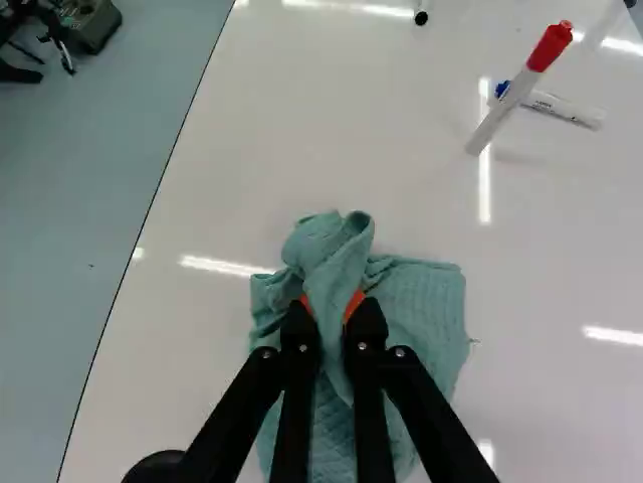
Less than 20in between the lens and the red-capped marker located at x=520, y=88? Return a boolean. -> true
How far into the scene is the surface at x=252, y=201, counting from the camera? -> approximately 24.3cm
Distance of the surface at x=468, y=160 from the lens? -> approximately 25.5cm
